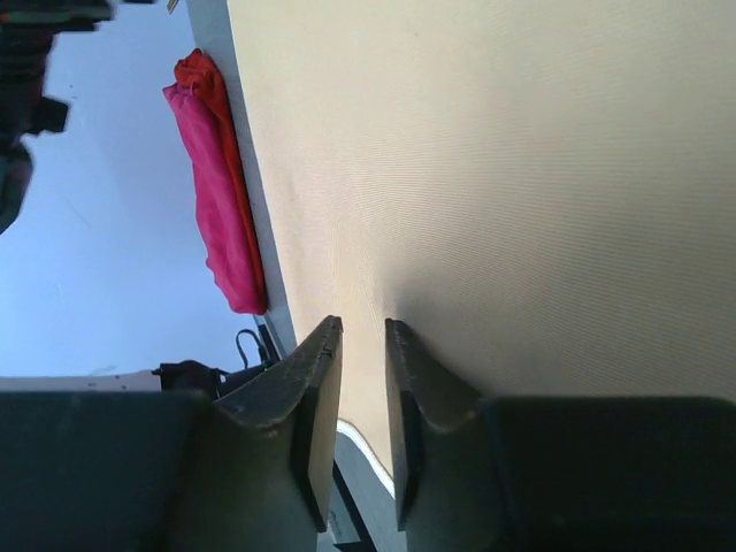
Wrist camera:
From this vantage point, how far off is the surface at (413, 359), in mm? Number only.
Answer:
104
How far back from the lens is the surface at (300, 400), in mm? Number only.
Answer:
77
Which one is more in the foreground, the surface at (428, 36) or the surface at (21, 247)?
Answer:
surface at (428, 36)
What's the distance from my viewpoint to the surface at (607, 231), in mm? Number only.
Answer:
66
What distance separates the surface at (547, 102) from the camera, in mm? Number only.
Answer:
70
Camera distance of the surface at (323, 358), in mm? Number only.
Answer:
105
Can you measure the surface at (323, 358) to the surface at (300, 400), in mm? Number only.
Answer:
28
